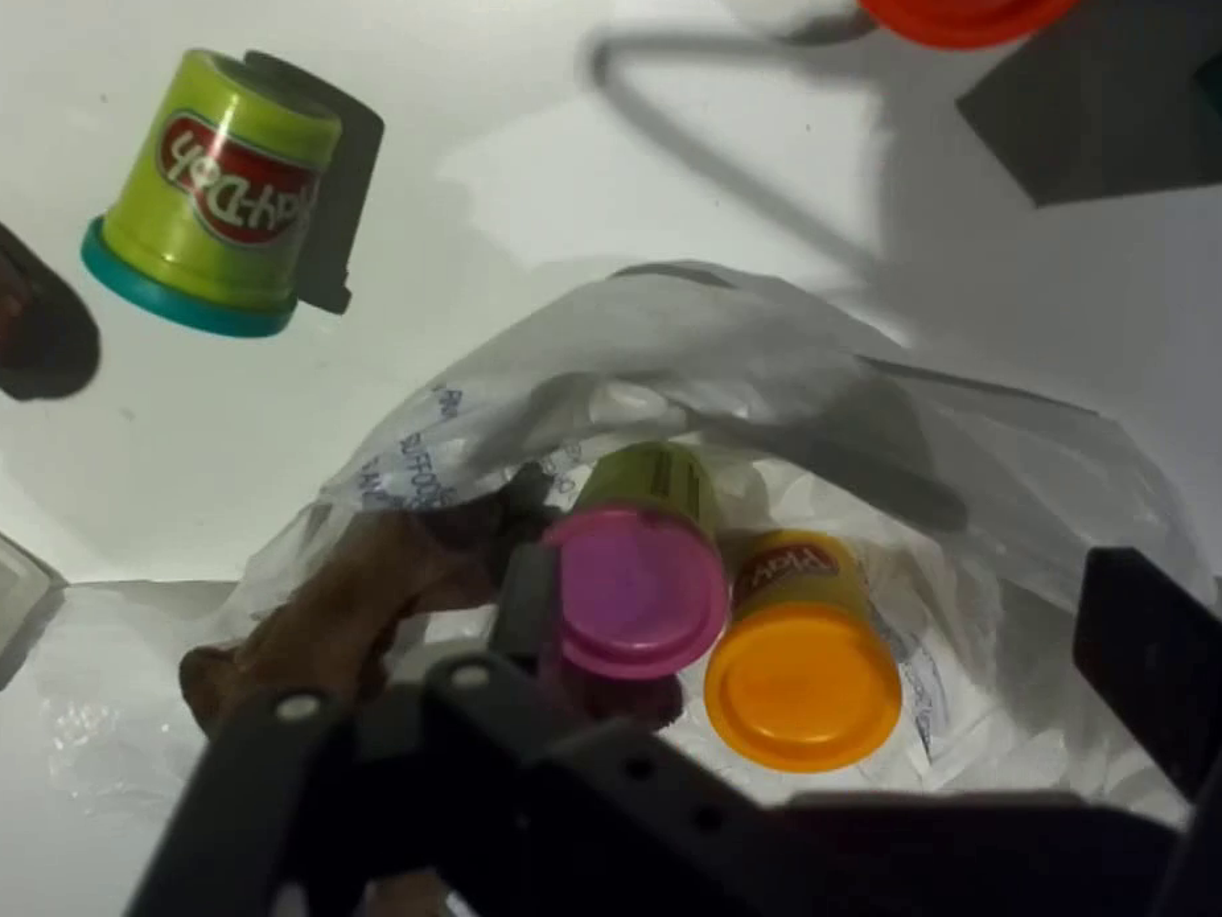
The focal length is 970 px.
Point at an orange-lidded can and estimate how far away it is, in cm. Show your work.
Position in the image: (803, 681)
Opposite edges: (780, 770), (846, 548)
Apparent span = √((846 - 780)² + (770 - 548)²) = 232 px
Real span ≈ 6.4 cm
Depth = focal length · real span / apparent span = 970 · 6.4 / 232 = 26.8 cm
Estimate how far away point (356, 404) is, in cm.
29.0
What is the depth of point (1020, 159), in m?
0.236
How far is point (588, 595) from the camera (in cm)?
24.9
